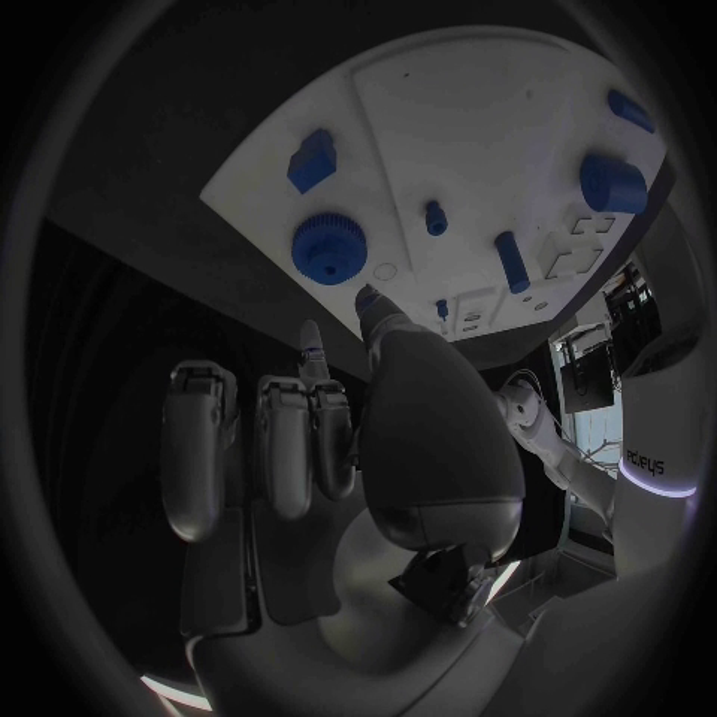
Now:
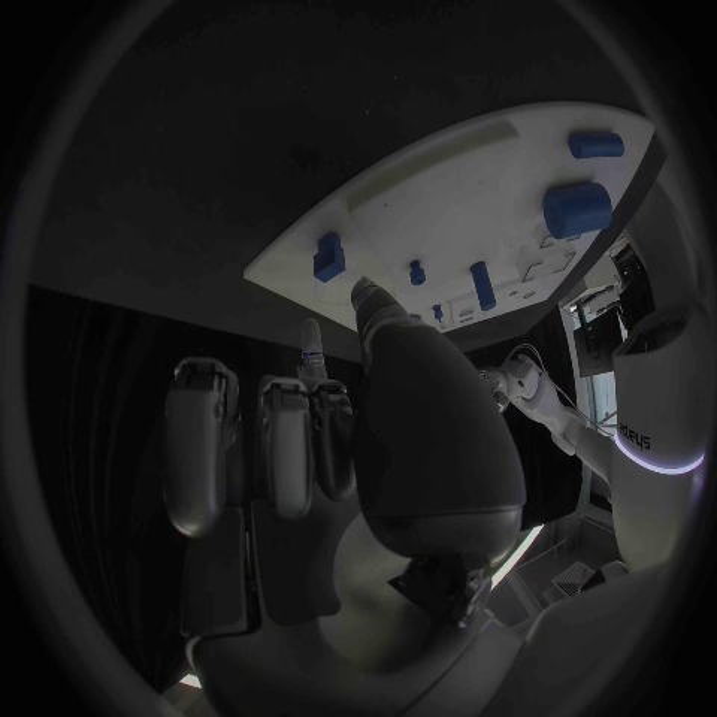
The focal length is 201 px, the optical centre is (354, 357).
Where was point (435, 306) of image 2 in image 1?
[439, 302]
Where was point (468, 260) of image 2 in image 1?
[495, 225]
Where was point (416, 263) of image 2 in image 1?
[433, 204]
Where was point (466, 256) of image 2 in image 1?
[495, 216]
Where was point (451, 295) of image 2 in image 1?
[460, 288]
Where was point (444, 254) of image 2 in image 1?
[470, 203]
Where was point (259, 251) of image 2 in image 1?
[223, 159]
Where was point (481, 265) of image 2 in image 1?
[509, 236]
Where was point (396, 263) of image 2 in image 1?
[407, 200]
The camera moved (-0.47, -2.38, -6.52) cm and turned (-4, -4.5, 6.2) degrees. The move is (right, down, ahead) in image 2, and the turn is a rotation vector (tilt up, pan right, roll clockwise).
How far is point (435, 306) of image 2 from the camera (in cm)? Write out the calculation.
Same point in image 1: (439, 302)
Lens distortion: too large to triangulate
Estimated depth ~ 29.2 cm
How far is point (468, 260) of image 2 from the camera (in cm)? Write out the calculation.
Same point in image 1: (495, 225)
Lens distortion: too large to triangulate
Estimated depth ~ 16.6 cm
